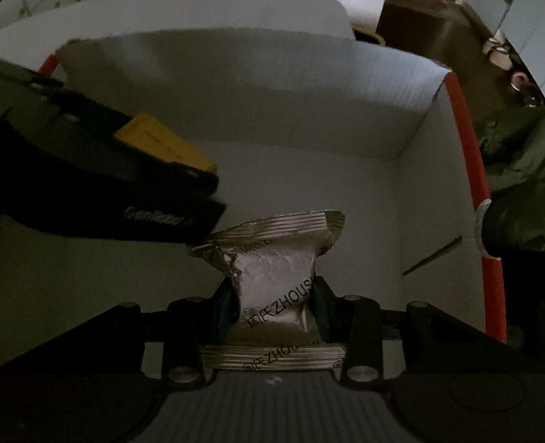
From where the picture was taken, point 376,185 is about 233 millimeters away.
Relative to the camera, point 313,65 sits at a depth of 170 millimeters.
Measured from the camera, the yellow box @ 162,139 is 170 millimeters away.
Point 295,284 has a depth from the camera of 119 millimeters.
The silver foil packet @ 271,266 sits 120 millimeters from the camera.
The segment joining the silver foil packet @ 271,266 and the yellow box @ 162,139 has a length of 105 millimeters.
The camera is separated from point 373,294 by 203 millimeters.
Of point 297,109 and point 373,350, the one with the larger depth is point 297,109.
